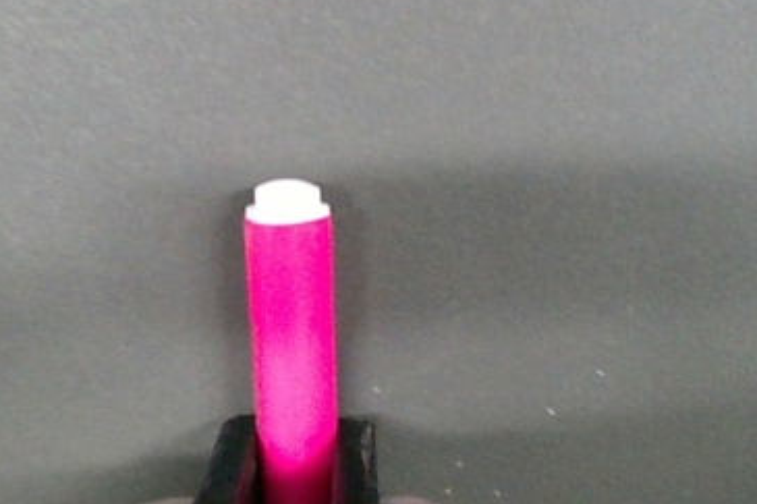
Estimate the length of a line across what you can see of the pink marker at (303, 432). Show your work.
Physical size ≈ 1.5 cm
Edge pixels: (258, 434), (339, 432)
Apparent size = √((339 − 258)² + (434 − 432)²) = 81 px
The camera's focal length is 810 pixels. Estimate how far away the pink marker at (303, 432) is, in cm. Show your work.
Distance = focal length × physical size ÷ apparent size = 810 × 1.5 ÷ 81 = 15.0 cm
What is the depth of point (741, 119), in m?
0.158
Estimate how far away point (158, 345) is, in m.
0.154
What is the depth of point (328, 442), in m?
0.147
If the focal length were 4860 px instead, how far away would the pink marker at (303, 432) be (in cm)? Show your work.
Distance = focal length × physical size ÷ apparent size = 4860 × 1.5 ÷ 81 = 90.0 cm
